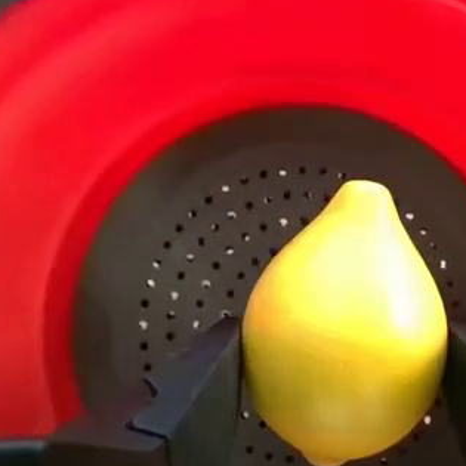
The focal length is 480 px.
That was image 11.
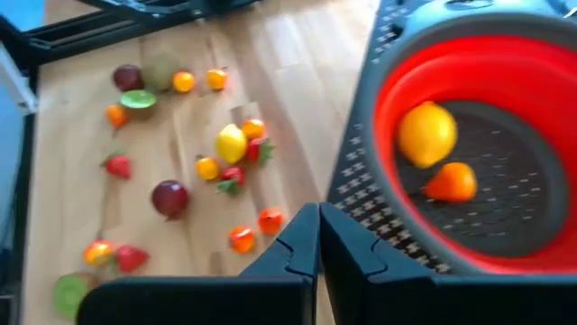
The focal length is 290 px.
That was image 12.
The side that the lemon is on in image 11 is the right.
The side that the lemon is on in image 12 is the right.
